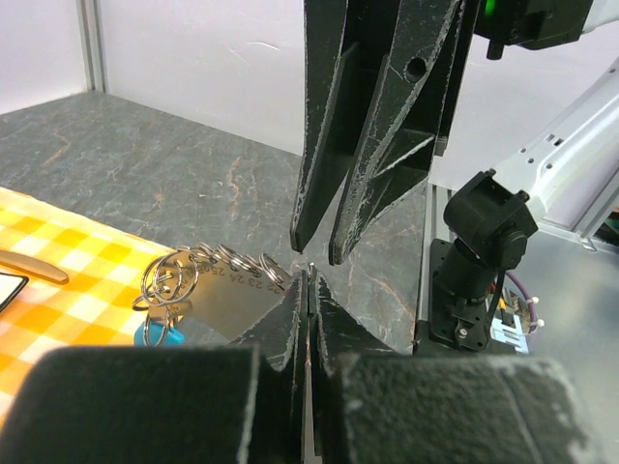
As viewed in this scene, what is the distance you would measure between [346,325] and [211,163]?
577 mm

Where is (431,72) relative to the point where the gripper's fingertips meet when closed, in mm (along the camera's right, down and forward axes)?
(51, -86, 10)

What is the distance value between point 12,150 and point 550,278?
80.4cm

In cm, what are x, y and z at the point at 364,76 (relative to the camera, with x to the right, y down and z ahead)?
(2.3, -7.3, 17.7)

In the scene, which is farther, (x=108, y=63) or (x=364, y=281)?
(x=108, y=63)

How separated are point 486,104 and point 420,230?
0.862 ft

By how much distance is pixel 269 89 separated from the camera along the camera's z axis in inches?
28.21

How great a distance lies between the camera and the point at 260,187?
597 mm

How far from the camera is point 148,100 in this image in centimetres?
79.2

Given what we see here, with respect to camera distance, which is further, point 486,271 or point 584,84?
point 584,84

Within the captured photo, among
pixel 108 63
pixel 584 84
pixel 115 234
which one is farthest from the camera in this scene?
pixel 108 63

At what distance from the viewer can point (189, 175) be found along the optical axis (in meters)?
0.577

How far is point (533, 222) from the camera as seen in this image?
0.389 metres

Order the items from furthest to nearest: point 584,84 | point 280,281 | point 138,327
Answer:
point 584,84 → point 138,327 → point 280,281

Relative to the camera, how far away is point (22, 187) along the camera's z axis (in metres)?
0.472

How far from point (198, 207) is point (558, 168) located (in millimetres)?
427

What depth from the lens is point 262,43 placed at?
0.679 m

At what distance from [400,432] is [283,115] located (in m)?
0.748

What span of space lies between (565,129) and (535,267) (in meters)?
0.269

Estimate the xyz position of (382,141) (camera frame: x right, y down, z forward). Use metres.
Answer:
(0.026, -0.036, 0.149)

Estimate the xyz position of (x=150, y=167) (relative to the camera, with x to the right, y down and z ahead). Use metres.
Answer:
(-0.249, -0.099, 0.572)

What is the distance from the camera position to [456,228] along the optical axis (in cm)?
41.9

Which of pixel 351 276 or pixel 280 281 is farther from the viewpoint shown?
pixel 351 276

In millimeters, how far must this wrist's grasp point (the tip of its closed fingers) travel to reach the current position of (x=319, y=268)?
323

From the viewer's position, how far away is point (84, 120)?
25.67 inches

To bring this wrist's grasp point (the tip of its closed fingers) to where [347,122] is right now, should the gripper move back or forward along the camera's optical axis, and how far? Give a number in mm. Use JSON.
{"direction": "forward", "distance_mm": 31}

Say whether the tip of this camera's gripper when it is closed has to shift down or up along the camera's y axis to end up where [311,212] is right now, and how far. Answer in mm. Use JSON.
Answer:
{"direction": "up", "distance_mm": 28}
